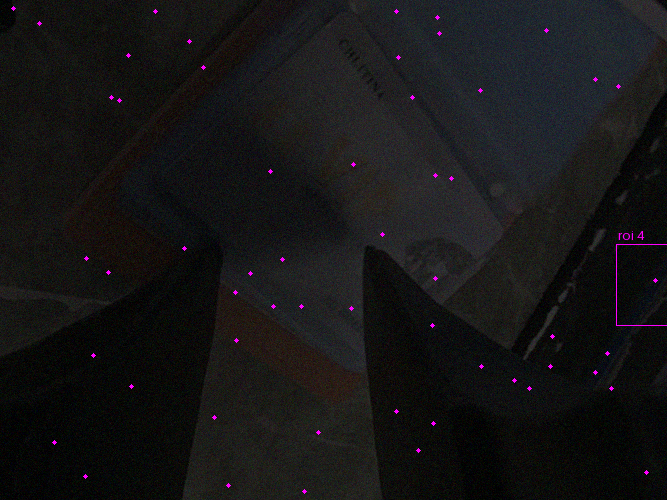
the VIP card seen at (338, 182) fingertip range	2.2 cm.
